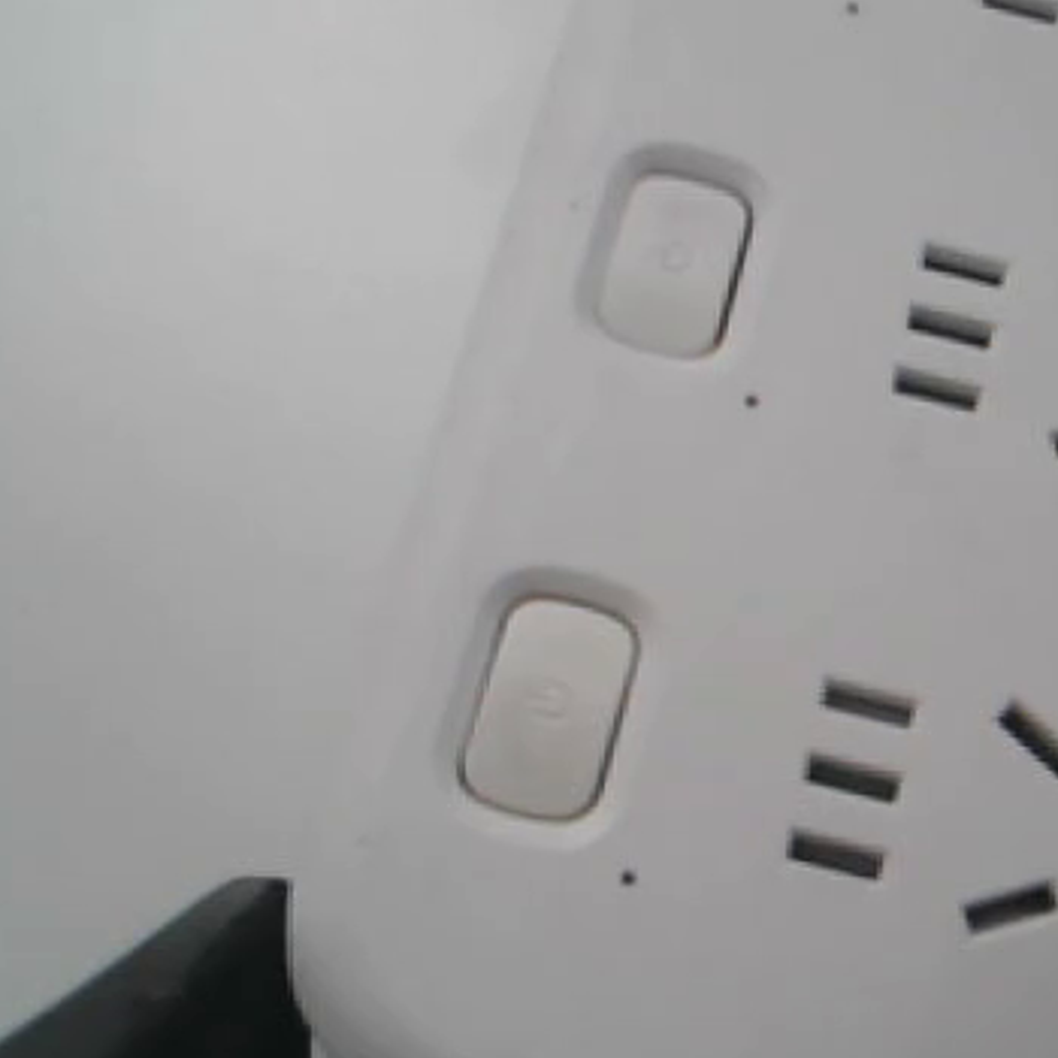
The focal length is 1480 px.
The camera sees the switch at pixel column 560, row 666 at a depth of 11.1 cm.
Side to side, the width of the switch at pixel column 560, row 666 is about 1.0 cm.
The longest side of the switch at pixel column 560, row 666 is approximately 1.6 cm.
